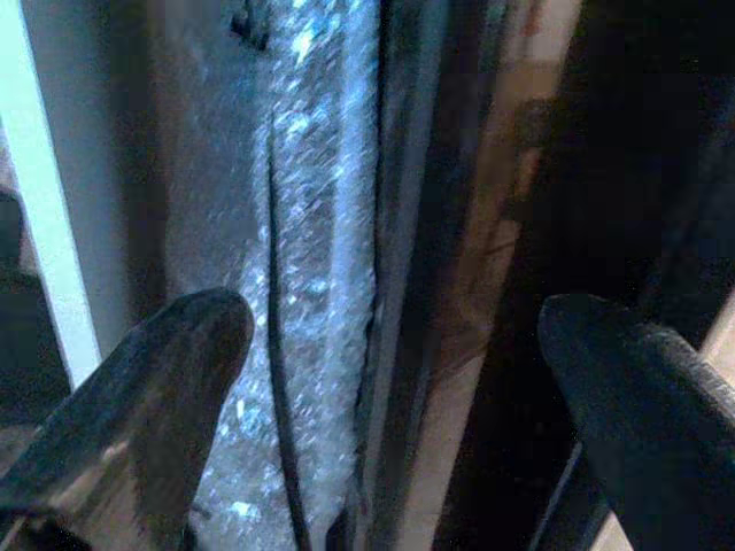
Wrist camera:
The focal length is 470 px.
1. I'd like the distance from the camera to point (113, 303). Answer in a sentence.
Point (113, 303) appears at a camera distance of 10.7 inches.
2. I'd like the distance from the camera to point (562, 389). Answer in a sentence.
Point (562, 389) appears at a camera distance of 3.5 inches.
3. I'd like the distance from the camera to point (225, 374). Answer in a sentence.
Point (225, 374) appears at a camera distance of 3.3 inches.
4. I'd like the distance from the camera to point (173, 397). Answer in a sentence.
Point (173, 397) appears at a camera distance of 2.6 inches.
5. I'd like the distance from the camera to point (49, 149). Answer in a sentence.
Point (49, 149) appears at a camera distance of 8.6 inches.
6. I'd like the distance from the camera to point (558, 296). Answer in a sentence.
Point (558, 296) appears at a camera distance of 3.9 inches.
